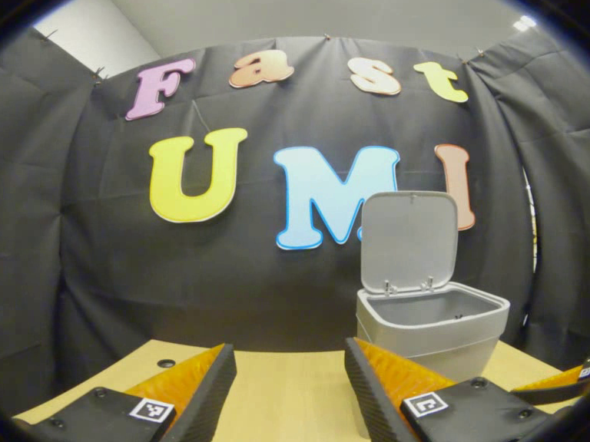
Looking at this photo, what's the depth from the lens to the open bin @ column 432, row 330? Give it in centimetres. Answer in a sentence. Measured from the camera, the open bin @ column 432, row 330 is 24.9 centimetres away.
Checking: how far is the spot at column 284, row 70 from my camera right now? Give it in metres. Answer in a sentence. The spot at column 284, row 70 sits 0.876 metres from the camera.
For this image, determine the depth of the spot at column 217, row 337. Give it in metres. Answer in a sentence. In this image, the depth of the spot at column 217, row 337 is roughly 0.732 metres.
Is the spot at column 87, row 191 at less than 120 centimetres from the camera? yes
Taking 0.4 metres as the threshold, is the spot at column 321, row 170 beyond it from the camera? yes
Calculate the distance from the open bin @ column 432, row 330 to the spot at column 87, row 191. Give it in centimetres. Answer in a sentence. Going straight from the open bin @ column 432, row 330 to the spot at column 87, row 191 covers 118.4 centimetres.
